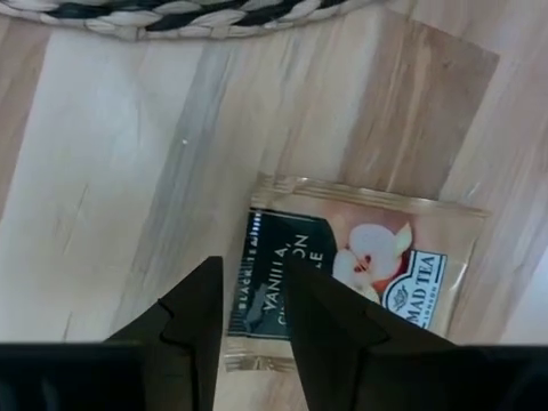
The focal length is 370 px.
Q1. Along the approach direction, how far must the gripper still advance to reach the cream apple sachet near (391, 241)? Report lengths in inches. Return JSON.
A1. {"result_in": 0.6}

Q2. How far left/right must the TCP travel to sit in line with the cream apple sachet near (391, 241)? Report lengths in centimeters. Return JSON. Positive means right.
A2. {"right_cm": 4.6}

